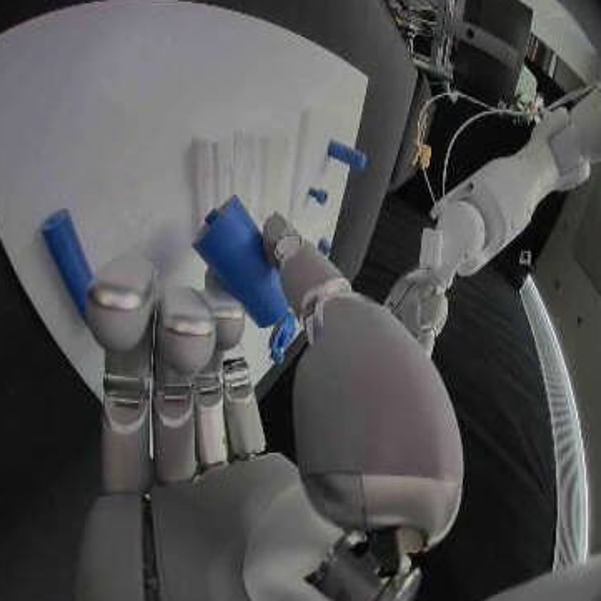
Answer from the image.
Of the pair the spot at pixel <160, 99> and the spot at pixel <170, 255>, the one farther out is the spot at pixel <170, 255>.
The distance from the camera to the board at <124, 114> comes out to 0.071 metres.
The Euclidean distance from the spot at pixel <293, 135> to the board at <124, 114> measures 0.144 metres.
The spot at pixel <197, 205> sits 0.133 metres from the camera.
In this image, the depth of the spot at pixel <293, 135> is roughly 0.184 metres.
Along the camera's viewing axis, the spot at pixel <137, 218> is 0.100 metres out.
